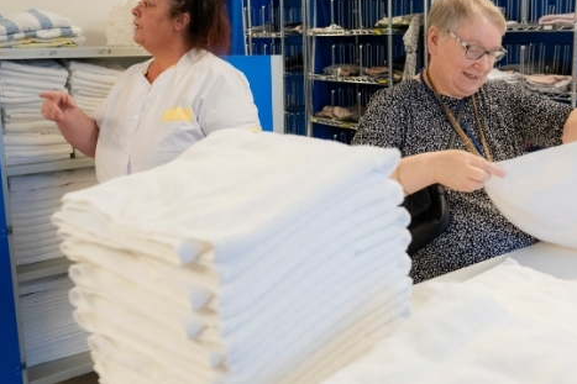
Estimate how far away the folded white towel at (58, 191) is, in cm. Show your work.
Endpoints: (9, 197), (97, 183)
Real span ≈ 34.3 cm
Apparent span = sqrt((97 - 9)^2 + (197 - 183)^2) = 89 px
Focal length ≈ 630 px
Distance = focal length * real span / apparent span = 630 * 34.3 / 89 = 242.8 cm
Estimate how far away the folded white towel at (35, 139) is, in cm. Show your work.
Endpoints: (3, 139), (64, 139)
Real span ≈ 23.1 cm
Apparent span = 64 - 3 = 61 px
Distance = focal length * real span / apparent span = 630 * 23.1 / 61 = 238.6 cm
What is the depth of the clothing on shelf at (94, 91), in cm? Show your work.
Endpoints: (68, 70), (124, 70)
Real span ≈ 21.9 cm
Apparent span = 124 - 68 = 56 px
Distance = focal length * real span / apparent span = 630 * 21.9 / 56 = 246.4 cm
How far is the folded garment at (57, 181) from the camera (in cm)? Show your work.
Endpoints: (9, 184), (95, 175)
Real span ≈ 33.9 cm
Apparent span = sqrt((95 - 9)^2 + (184 - 175)^2) = 86 px
Distance = focal length * real span / apparent span = 630 * 33.9 / 86 = 248.3 cm
